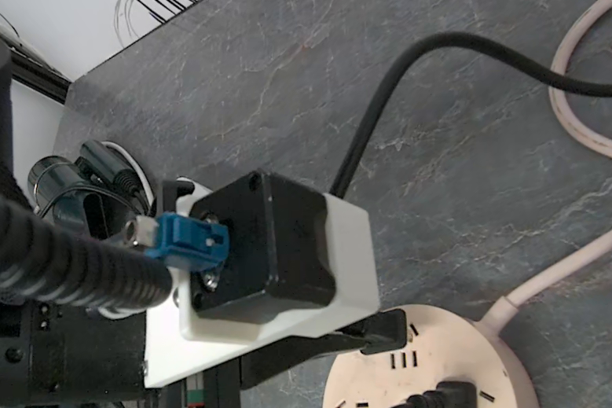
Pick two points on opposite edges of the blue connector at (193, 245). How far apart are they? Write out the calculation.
Real span ≈ 1.8 cm
Opposite edges: (155, 236), (227, 253)
Span in pixels = √((227 - 155)² + (253 - 236)²) = 74 px
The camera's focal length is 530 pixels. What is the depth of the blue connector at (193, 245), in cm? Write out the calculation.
Depth = focal length · real span / span in pixels = 530 · 1.8 / 74 = 12.9 cm
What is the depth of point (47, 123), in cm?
86.9
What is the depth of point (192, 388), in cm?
18.8
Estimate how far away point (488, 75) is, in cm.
31.9
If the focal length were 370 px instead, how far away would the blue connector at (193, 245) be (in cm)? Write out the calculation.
Depth = focal length · real span / span in pixels = 370 · 1.8 / 74 = 9.0 cm
